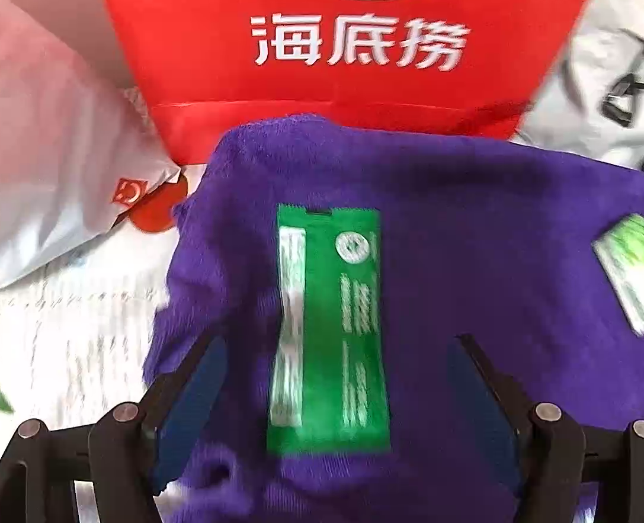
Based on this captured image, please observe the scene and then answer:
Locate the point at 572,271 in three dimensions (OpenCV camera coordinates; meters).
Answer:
(0.162, 0.009, 0.197)

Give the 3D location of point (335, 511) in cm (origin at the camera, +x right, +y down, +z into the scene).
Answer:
(0.5, 11.3, 13.6)

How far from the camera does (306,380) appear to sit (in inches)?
6.38

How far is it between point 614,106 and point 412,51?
15.6 centimetres

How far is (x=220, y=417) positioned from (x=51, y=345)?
0.124 metres

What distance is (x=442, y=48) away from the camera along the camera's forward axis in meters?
0.141

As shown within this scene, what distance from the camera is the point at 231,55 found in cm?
14.4

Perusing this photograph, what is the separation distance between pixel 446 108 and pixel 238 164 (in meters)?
0.116

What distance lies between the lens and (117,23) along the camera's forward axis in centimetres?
11.8

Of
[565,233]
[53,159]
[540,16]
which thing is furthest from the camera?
[565,233]

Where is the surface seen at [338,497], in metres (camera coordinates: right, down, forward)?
(0.007, 0.109, 0.142)

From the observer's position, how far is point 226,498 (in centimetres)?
10.9

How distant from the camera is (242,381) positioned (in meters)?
0.153

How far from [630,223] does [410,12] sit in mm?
207

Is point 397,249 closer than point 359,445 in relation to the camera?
No

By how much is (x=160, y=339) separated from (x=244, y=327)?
1.76 inches

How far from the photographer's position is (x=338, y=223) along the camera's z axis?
19.7 cm

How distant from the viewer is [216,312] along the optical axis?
14.5 cm

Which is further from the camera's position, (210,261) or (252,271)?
(252,271)

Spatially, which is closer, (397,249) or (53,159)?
(53,159)

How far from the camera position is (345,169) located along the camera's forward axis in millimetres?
191

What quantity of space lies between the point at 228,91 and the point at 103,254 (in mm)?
119

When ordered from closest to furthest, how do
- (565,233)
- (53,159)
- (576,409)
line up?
1. (53,159)
2. (576,409)
3. (565,233)
